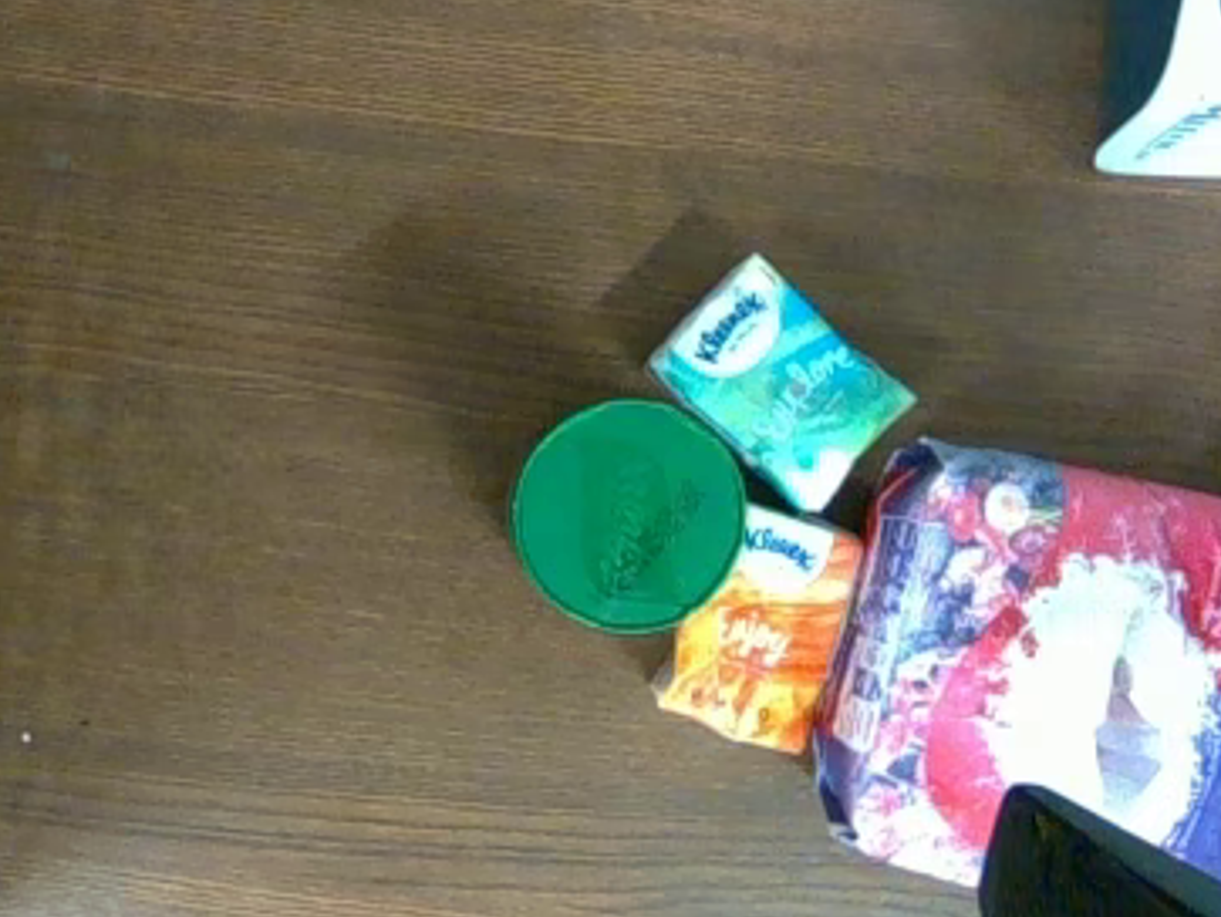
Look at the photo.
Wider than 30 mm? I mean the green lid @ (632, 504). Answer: Yep.
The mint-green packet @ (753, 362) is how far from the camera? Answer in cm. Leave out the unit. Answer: 36.1
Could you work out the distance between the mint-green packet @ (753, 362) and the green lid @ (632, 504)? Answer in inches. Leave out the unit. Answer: 3.3
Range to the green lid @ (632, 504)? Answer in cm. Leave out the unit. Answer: 31.0
